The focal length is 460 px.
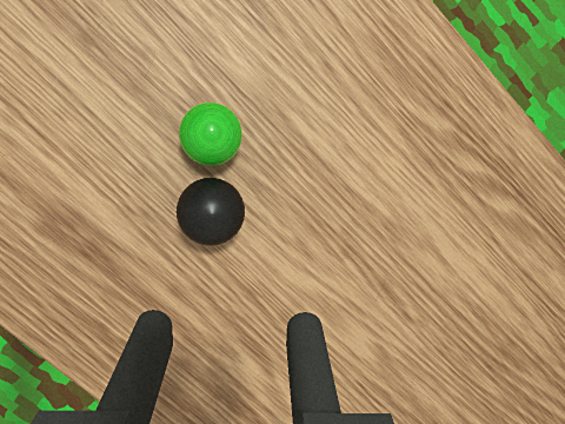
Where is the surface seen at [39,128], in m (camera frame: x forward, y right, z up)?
(0.482, -0.261, 0.089)

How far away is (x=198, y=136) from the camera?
45.3 cm

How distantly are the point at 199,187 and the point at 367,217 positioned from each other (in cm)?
21.7

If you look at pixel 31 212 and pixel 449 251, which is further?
pixel 449 251

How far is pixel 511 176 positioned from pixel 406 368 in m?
0.28

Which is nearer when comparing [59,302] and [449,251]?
[59,302]

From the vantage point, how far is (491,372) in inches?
24.46

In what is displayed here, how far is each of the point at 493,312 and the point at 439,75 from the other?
1.034 ft

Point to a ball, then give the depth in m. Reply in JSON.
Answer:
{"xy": [210, 211], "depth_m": 0.454}

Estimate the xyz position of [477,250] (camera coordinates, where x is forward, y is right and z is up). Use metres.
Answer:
(0.598, 0.251, -0.049)

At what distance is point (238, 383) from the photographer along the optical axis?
55.5 centimetres

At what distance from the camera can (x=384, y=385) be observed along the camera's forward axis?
59.3 centimetres

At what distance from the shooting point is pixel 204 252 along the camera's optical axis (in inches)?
20.87

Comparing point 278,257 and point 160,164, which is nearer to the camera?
point 160,164

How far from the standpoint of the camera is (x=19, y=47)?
0.47 metres

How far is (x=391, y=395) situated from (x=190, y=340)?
0.888 ft

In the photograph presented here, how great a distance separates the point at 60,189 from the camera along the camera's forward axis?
1.615 ft

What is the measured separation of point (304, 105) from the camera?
0.54 metres
